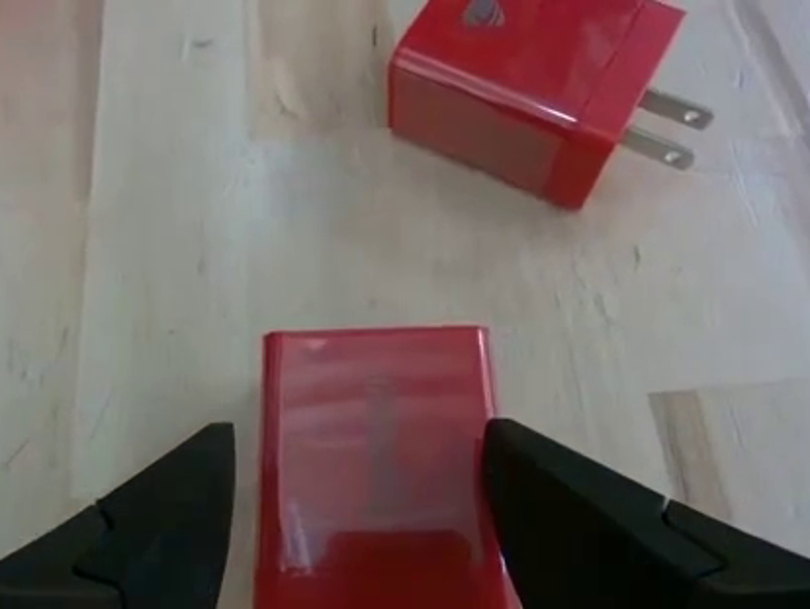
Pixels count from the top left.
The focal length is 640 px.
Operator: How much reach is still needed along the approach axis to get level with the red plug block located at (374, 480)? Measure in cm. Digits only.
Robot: 0.9
